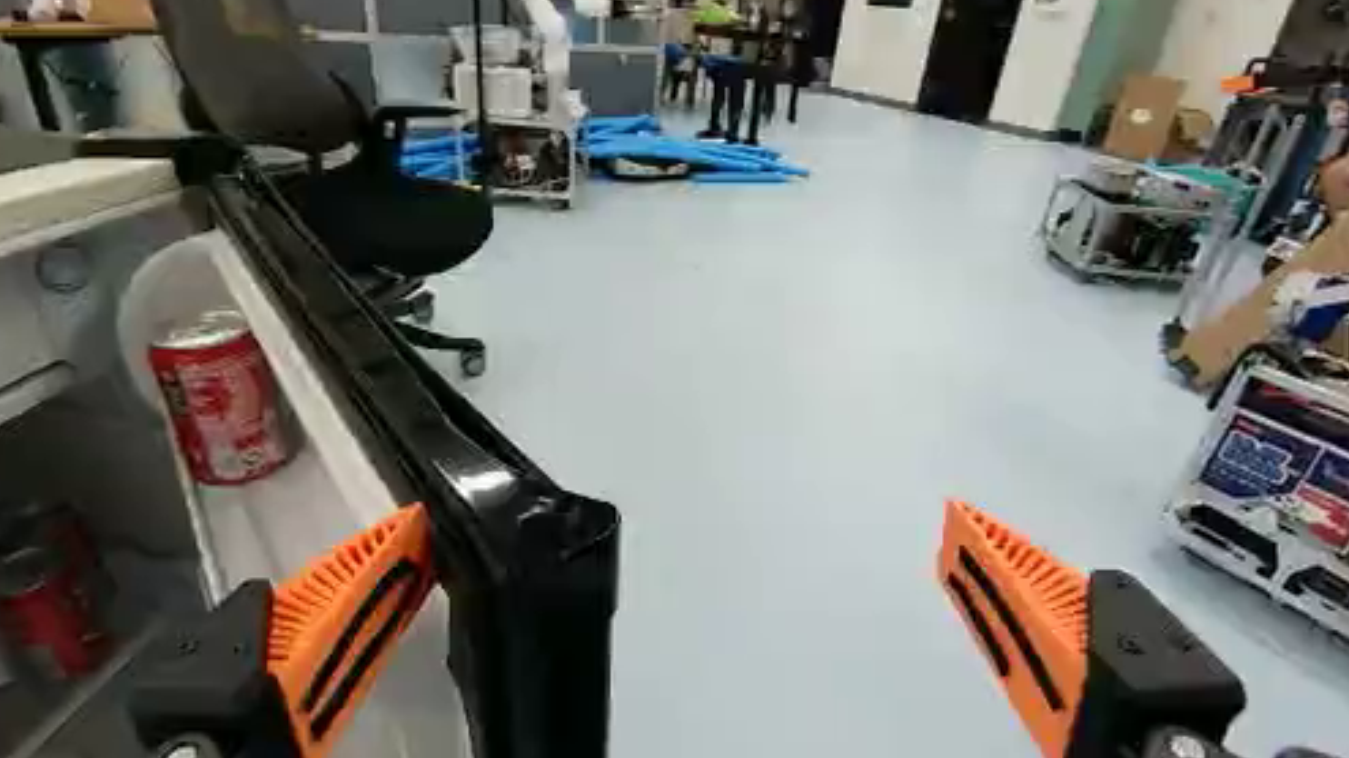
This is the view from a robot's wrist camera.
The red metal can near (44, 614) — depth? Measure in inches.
Maybe 19.3 in.
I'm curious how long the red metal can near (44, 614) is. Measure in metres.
0.109 m or so.
